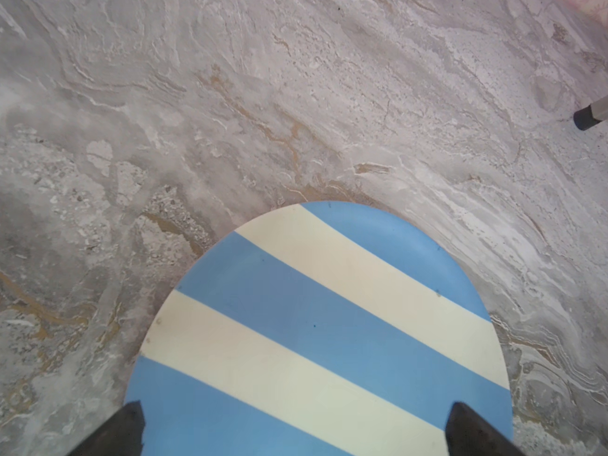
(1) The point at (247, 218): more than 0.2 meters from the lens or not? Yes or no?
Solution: No
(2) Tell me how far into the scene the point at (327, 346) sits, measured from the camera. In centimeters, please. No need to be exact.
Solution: 16
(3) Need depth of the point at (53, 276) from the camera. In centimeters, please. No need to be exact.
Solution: 13
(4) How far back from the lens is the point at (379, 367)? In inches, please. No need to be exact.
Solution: 7
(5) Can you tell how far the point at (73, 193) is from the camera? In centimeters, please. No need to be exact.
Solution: 14
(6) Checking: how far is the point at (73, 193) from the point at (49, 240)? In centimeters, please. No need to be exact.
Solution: 2
